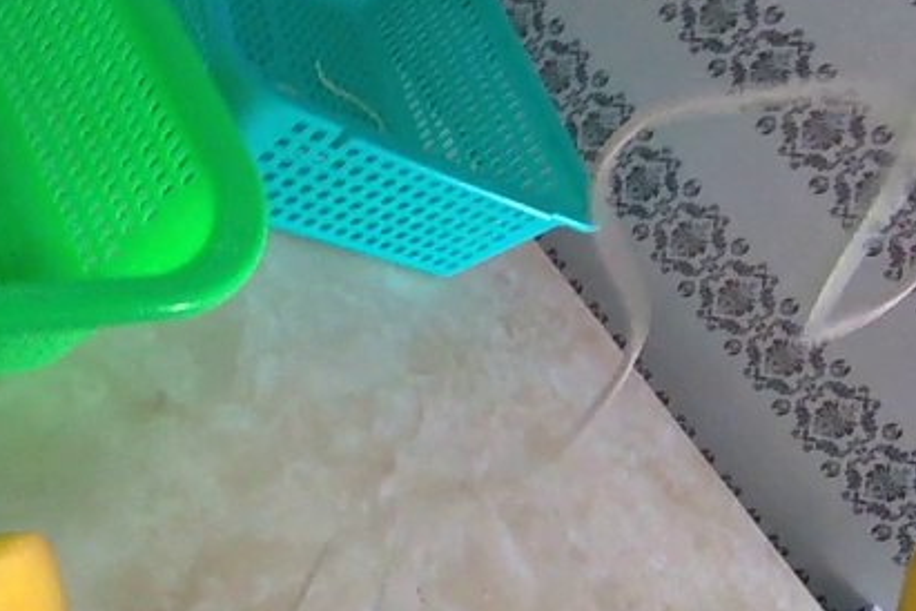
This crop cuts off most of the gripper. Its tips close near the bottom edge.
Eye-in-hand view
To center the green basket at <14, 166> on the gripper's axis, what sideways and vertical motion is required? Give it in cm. Move the gripper 20.1 centimeters left and 5.5 centimeters down.
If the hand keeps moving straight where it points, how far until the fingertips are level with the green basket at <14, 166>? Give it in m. 0.286 meters along the approach axis.
